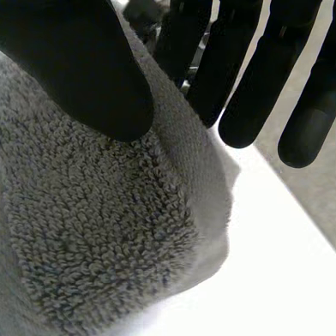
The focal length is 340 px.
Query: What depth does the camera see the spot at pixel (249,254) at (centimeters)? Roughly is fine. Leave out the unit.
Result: 42
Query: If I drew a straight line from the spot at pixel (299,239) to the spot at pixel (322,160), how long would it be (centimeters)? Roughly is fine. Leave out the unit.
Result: 22
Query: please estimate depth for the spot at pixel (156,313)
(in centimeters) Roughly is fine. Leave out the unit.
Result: 27
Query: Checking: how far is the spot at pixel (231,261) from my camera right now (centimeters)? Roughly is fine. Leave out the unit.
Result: 38
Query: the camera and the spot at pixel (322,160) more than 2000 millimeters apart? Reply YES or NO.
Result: NO
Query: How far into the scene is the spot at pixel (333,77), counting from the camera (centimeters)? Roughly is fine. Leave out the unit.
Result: 11
